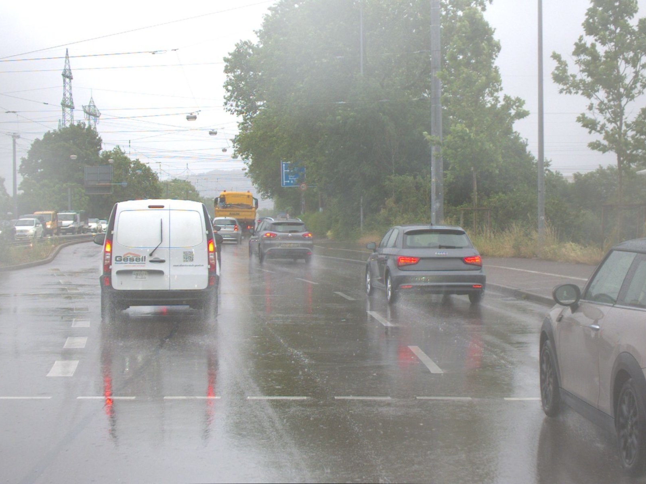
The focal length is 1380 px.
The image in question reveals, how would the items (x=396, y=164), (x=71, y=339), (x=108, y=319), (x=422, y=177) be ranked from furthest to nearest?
1. (x=396, y=164)
2. (x=422, y=177)
3. (x=108, y=319)
4. (x=71, y=339)

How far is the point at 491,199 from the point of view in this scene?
185ft

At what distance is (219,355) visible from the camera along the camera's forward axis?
19855mm

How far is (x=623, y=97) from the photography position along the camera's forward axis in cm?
3744

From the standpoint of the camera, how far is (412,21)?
67.6m

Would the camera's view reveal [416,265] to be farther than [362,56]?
No

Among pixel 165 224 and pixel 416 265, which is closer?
pixel 165 224

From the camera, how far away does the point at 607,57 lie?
35.7 meters

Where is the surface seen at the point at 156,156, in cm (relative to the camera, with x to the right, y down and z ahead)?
(-236, -121, 1958)

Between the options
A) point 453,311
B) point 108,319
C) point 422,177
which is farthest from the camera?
point 422,177

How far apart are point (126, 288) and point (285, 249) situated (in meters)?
23.1

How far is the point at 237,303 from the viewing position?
64.7 ft

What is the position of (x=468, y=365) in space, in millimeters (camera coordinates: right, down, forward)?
(2437, 2055, 23238)

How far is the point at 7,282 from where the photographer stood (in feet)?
126

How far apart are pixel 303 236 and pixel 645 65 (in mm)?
12029

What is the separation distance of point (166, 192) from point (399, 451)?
1100cm

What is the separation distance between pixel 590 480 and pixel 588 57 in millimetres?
30316

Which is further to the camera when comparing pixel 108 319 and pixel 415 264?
pixel 415 264

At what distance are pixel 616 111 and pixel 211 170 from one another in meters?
19.8

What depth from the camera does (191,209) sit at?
19846 millimetres

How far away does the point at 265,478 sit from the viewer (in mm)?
8198

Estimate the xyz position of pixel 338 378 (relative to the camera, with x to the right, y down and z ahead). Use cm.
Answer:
(15, 131, 1343)

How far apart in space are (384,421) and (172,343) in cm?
946
